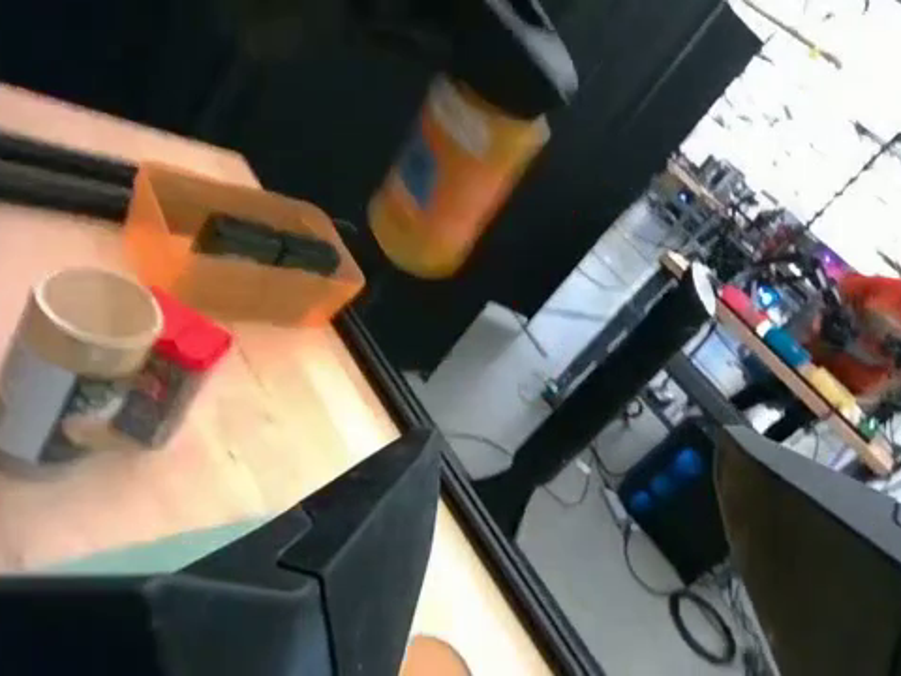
Question: The distance from the gripper fingertips to the red box near [190, 353] is what?
Answer: 32.9 centimetres

